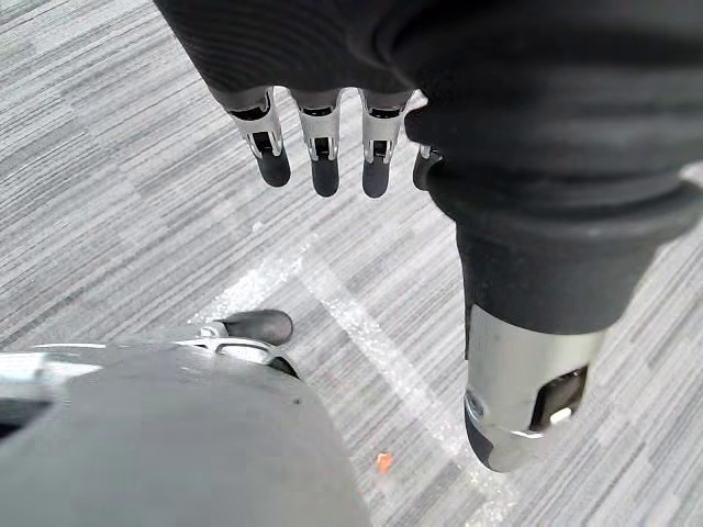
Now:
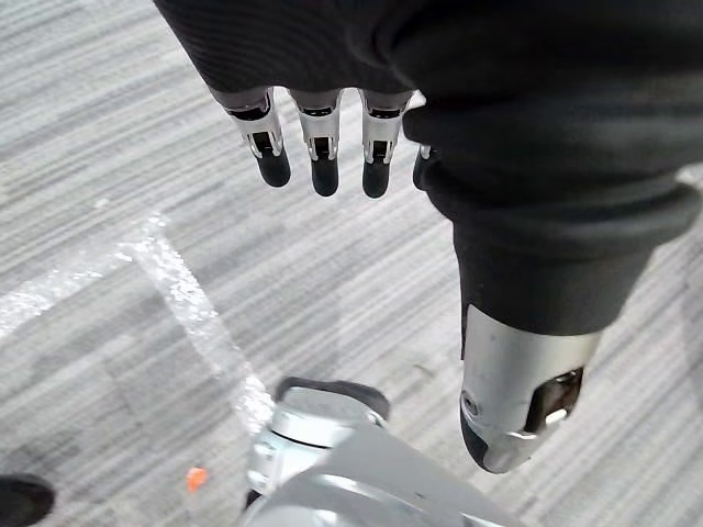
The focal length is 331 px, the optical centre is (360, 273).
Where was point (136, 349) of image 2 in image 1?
[312, 356]
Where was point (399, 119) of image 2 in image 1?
on the gripper
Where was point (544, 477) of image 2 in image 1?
[646, 422]
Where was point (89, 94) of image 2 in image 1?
[220, 120]
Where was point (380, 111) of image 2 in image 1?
on the gripper
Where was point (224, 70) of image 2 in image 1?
on the gripper
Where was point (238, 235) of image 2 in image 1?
[378, 244]
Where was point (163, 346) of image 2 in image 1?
[333, 351]
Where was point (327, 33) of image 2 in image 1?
on the gripper
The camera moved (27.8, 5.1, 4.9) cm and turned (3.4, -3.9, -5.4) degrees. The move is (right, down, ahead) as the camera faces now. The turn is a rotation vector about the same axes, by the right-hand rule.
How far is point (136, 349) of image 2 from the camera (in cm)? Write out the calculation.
Match in image 1: (312, 356)
Lens distortion: small
Corrected for the turn = (312, 356) rotated by (-3.4, 3.9, 5.4) degrees = (326, 373)
Shift in x = 326 - 136 = 190 px
Pixels from centre = 326 - 360 = -34 px
Depth = (focal length × move right - pixels from centre × move ahead) / shift = (331 × 27.8 - (-34) × 4.9) / 190 = (9201.8 - (-166.6)) / 190 = 9368.4 / 190 = 49.3 cm
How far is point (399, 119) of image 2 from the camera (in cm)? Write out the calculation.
Match in image 1: it moves with the camera, so can't triangulate
Depth by eye ≈ 14.6 cm
